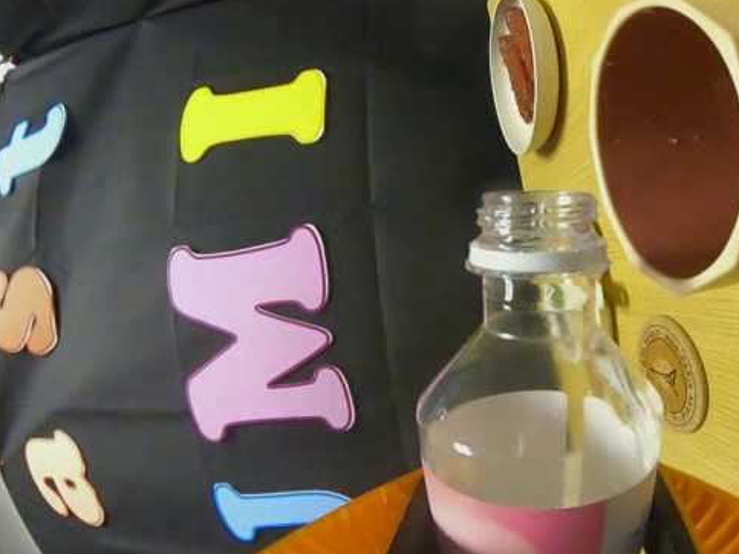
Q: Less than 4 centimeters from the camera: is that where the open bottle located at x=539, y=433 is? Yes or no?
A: No.
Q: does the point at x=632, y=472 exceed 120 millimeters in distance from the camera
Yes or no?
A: No.
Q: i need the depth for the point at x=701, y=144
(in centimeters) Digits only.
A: 12.8
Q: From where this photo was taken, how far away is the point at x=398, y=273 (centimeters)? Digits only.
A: 78.1
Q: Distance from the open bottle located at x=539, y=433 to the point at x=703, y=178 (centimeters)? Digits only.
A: 10.7
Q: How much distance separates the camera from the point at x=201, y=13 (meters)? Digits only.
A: 0.957
